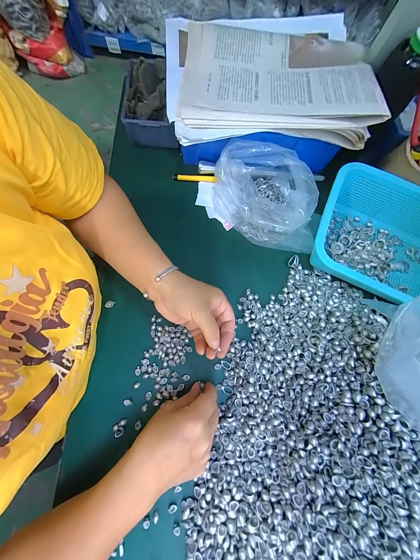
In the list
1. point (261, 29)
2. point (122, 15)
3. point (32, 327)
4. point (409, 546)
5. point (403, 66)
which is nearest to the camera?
point (32, 327)

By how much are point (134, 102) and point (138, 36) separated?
78.62 inches

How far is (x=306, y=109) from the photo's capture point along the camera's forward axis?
28.1 centimetres

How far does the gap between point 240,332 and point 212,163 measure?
0.985 ft

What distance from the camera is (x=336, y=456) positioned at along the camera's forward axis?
0.250 meters

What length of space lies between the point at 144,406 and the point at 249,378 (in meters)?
0.151

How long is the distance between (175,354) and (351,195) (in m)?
0.399

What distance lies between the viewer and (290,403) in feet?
0.924

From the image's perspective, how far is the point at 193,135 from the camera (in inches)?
11.39

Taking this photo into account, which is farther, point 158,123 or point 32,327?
point 158,123

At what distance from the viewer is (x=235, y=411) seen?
11.23 inches

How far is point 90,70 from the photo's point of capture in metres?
1.574

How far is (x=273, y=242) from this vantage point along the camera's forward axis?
1.176 ft

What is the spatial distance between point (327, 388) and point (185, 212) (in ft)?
1.142

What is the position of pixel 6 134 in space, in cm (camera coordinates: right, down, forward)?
(-13.8, -9.9, 13.8)

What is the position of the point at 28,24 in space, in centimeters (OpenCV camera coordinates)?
(-118.3, -166.3, 132.8)

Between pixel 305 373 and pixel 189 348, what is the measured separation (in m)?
0.171

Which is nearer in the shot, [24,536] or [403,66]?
[24,536]

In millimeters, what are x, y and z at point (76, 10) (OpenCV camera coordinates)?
(-991, -1993, 1512)

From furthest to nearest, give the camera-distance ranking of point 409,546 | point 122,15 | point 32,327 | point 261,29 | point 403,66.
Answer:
point 122,15 > point 261,29 > point 403,66 > point 409,546 > point 32,327

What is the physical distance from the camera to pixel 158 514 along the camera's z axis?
254 millimetres

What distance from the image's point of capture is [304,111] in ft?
0.915

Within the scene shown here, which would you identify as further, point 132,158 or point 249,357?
point 132,158
